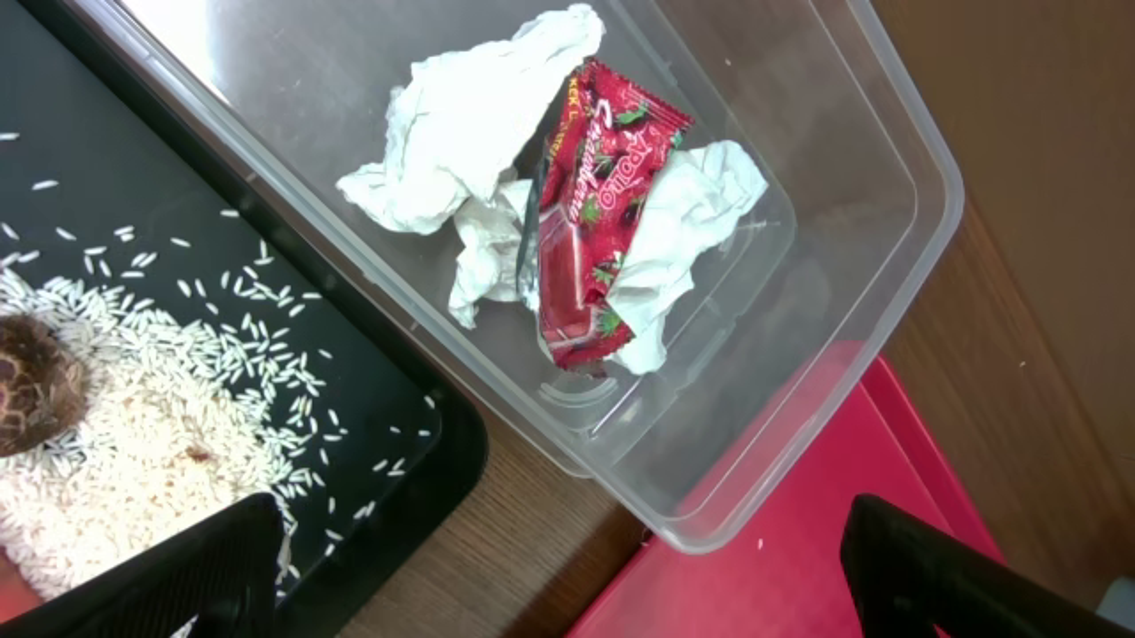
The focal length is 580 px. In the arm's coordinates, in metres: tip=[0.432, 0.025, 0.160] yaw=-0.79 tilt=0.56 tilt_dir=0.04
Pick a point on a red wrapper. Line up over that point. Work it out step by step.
Red wrapper: pixel (621, 130)
Where the gripper would land: (412, 378)
Gap right in the picture ~ 0.080 m
Gap up in the picture ~ 0.106 m
Picture right, in the arm's axes = (cos(yaw), sin(yaw)) = (cos(-0.79), sin(-0.79)) = (0.704, -0.710)
Picture up, in the arm's axes = (-sin(yaw), cos(yaw)) = (0.710, 0.704)
Move = gap right * picture right + gap up * picture up = 0.080 * (0.704, -0.710) + 0.106 * (0.710, 0.704) = (0.132, 0.018) m
Target = tip + move = (0.432, 0.025) + (0.132, 0.018) = (0.564, 0.043) m
Length of the move = sqrt(0.132**2 + 0.018**2) = 0.133 m
Lined up already (within 0.02 m)? 0.133 >= 0.02, so no
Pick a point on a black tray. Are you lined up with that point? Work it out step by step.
Black tray: pixel (100, 147)
Where the gripper would land: (412, 378)
Gap right in the picture ~ -0.109 m
Gap up in the picture ~ 0.088 m
Picture right, in the arm's axes = (cos(yaw), sin(yaw)) = (cos(-0.79), sin(-0.79)) = (0.704, -0.710)
Picture up, in the arm's axes = (-sin(yaw), cos(yaw)) = (0.710, 0.704)
Move = gap right * picture right + gap up * picture up = -0.109 * (0.704, -0.710) + 0.088 * (0.710, 0.704) = (-0.014, 0.139) m
Target = tip + move = (0.432, 0.025) + (-0.014, 0.139) = (0.418, 0.164) m
Length of the move = sqrt((-0.014)**2 + 0.139**2) = 0.140 m
Lined up (within 0.02 m)? 0.140 >= 0.02, so no
